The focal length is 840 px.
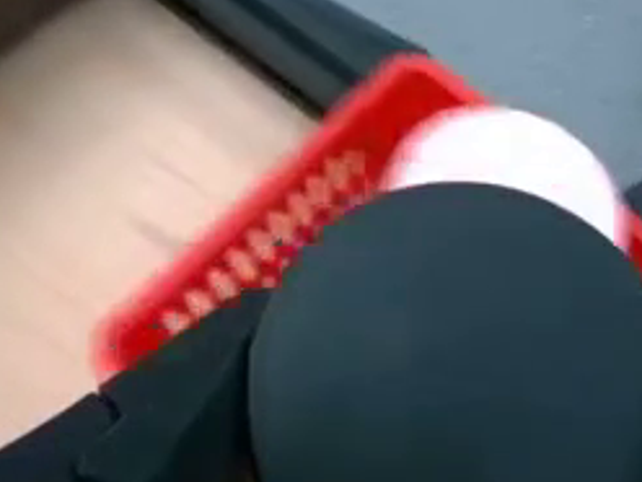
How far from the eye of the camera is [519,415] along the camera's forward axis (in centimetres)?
8.1

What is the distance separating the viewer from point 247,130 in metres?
0.278

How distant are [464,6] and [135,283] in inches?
49.13

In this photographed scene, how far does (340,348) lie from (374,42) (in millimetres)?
209

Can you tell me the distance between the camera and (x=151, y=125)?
0.277 m

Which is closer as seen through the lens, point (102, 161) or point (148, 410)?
point (148, 410)

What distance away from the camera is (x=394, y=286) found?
86 millimetres

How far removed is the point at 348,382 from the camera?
0.083 m

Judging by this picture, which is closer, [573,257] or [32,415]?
[573,257]

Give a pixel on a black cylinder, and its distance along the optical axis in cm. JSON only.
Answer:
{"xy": [472, 366], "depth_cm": 8.3}

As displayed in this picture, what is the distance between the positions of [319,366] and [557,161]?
3.70 inches

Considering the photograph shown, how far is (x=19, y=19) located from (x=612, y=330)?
238mm

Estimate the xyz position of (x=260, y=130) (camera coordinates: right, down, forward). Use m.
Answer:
(-0.020, -0.036, 0.278)

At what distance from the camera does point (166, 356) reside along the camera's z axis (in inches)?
3.39

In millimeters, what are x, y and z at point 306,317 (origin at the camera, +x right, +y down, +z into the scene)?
(-1, 8, 86)

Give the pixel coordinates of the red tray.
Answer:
(288, 237)

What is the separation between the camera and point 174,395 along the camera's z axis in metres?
0.077

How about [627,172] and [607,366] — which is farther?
[627,172]

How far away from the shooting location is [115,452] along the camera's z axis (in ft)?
0.219
